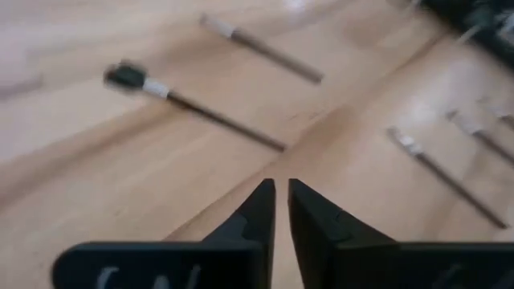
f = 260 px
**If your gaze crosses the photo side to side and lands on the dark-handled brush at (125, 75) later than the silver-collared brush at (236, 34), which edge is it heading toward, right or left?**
left

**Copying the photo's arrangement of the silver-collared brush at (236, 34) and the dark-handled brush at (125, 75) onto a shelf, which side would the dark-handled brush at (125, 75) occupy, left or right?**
left

